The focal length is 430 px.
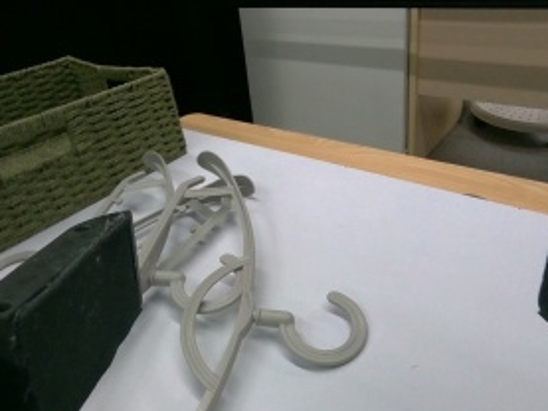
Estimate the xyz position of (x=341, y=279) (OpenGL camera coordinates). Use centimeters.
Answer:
(5.8, -6.3, -36.3)

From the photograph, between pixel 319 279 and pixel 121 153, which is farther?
pixel 121 153

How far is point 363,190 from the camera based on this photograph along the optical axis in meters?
0.476

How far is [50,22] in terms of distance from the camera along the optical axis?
3.421 feet

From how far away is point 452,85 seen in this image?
141.5cm

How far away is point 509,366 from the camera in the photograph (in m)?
0.271

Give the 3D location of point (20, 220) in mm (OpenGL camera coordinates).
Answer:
(-268, -16, -472)

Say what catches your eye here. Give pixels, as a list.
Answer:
- hangers [208, 249]

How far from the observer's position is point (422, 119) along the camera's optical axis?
1603 mm

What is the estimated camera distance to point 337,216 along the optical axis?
1.448 ft

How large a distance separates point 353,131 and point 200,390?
151.5cm

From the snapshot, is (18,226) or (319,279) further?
(18,226)

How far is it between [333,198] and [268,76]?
1.461 metres

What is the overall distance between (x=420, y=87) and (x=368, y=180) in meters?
1.142

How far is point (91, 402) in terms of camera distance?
29.7 cm

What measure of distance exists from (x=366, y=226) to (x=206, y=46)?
1.316 m

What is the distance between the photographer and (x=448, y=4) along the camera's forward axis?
96.5cm
